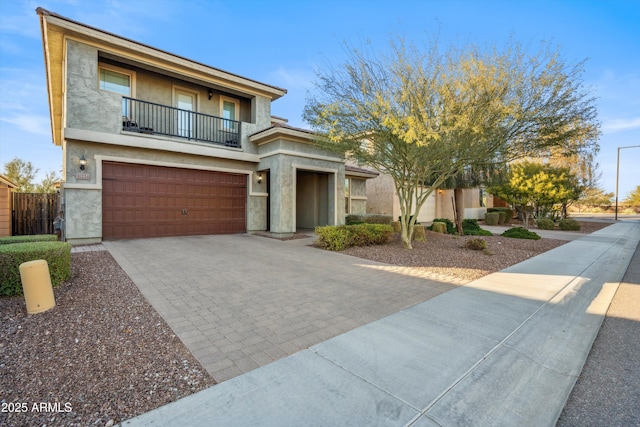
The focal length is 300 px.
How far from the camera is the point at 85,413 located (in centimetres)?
221

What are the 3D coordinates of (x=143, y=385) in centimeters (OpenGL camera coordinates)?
(-151, -147, -254)

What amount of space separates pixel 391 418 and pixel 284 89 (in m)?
13.3

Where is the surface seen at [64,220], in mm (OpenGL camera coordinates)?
(-7877, -216, -9195)

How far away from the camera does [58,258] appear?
4891 mm

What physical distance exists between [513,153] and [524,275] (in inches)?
176

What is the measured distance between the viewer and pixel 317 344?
10.8 feet

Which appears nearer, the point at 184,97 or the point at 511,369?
the point at 511,369

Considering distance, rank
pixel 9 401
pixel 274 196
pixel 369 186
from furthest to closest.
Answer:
1. pixel 369 186
2. pixel 274 196
3. pixel 9 401

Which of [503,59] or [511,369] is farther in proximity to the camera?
[503,59]

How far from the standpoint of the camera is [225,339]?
340cm

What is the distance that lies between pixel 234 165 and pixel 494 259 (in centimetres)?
1002

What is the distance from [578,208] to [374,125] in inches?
2072

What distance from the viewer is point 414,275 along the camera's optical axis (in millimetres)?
6492

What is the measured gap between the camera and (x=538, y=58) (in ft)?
27.7

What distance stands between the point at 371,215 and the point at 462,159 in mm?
8362

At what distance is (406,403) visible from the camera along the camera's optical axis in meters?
2.38

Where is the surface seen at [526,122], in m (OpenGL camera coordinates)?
(5.96, 2.62, -8.60)

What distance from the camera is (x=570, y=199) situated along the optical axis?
71.4 ft

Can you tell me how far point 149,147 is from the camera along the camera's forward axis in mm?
10211

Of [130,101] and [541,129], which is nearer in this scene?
[541,129]

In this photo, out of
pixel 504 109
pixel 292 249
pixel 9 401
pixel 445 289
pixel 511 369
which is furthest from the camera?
pixel 292 249

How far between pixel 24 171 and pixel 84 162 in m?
25.3
